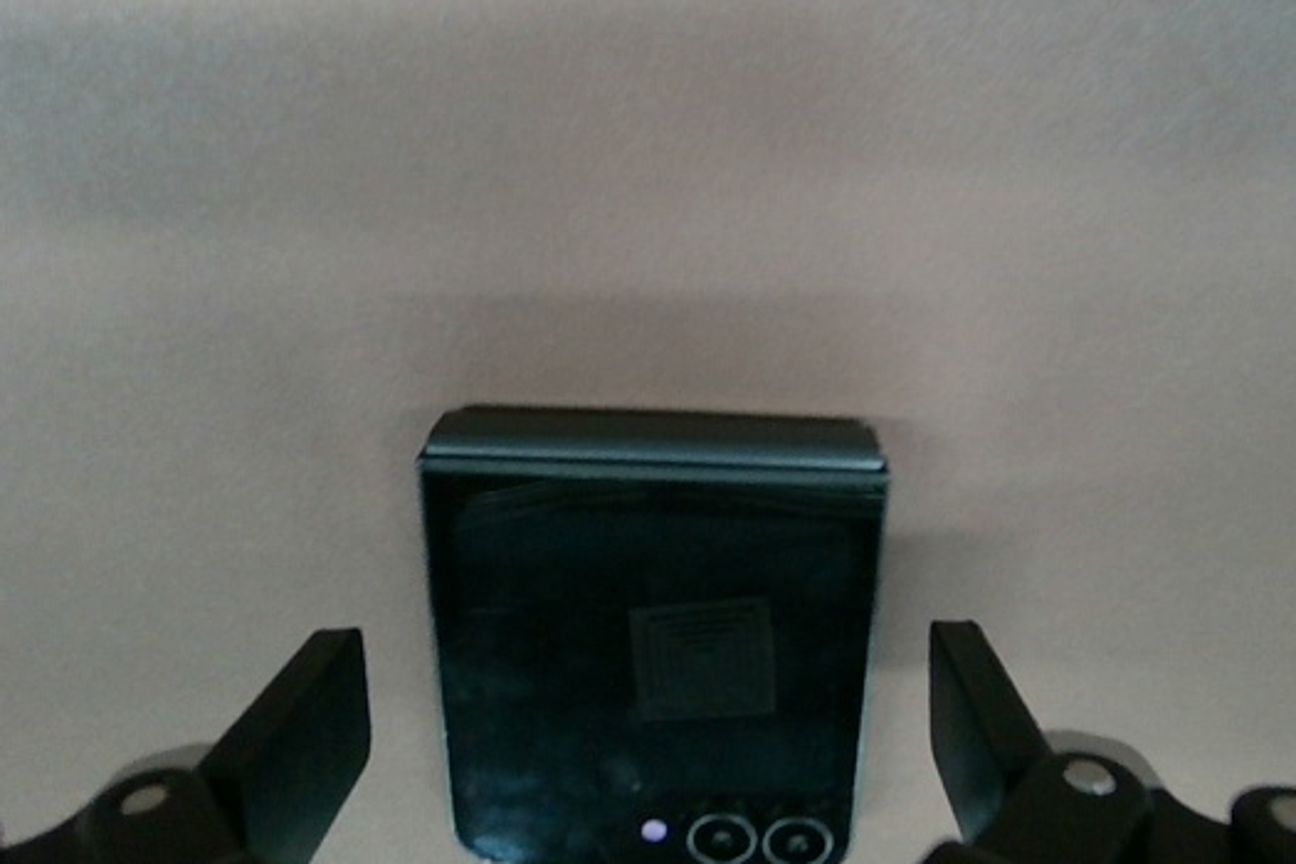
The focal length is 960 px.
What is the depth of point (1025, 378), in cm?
15.4
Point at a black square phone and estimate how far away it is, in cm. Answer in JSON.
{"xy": [652, 576], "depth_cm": 14.9}
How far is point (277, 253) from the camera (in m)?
0.15
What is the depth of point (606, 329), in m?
0.15
